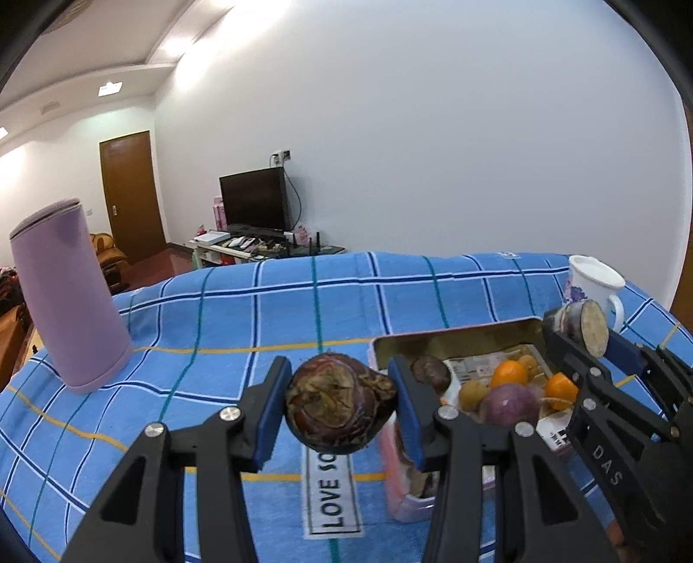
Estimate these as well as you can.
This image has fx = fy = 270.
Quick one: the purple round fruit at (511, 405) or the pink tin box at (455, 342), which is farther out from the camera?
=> the pink tin box
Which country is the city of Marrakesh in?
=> Morocco
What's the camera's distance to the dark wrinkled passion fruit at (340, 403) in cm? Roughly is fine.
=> about 9cm
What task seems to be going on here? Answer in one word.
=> Grasping
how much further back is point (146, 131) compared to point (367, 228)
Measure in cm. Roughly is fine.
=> about 122cm
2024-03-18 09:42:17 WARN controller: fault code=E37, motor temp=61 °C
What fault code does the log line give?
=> E37
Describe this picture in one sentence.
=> A black gripper holds a dark brown, round, layered item above a table with a blue plaid cloth, with a container of produce, a white mug and a tall pink cylinder nearby.
